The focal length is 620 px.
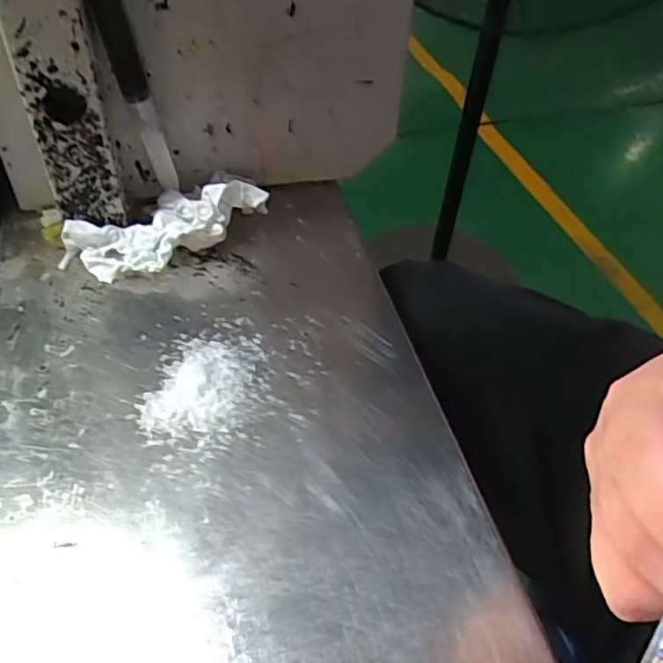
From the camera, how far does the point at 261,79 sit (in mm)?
385

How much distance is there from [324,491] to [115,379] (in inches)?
5.05

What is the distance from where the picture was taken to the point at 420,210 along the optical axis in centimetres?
169.2

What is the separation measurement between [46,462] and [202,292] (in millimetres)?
138

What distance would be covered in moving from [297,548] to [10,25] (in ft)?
0.929

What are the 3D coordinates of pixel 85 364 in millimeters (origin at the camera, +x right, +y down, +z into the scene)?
(-134, 18, 337)

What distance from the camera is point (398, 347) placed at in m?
0.362

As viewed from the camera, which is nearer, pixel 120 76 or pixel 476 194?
pixel 120 76

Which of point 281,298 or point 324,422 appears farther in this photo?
point 281,298

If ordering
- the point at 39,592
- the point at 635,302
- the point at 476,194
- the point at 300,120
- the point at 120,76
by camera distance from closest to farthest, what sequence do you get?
the point at 39,592 < the point at 120,76 < the point at 300,120 < the point at 476,194 < the point at 635,302

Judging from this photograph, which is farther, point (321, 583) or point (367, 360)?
point (367, 360)

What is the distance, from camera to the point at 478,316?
43.2cm

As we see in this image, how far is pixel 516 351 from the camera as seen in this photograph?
426mm

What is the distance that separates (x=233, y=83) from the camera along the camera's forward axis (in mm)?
385

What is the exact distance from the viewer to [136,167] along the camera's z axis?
413mm

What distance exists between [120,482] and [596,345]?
31.2 centimetres

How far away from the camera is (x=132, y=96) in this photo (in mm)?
363

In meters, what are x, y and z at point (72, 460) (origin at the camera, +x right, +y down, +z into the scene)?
(-0.124, 0.062, 0.298)

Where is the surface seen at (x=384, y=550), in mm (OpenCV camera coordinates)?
(24, 99, 279)

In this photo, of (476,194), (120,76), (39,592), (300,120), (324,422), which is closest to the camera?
(39,592)

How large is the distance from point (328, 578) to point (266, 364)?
12.2cm

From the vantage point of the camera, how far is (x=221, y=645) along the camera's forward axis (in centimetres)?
24.7

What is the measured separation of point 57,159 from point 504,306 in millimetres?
300
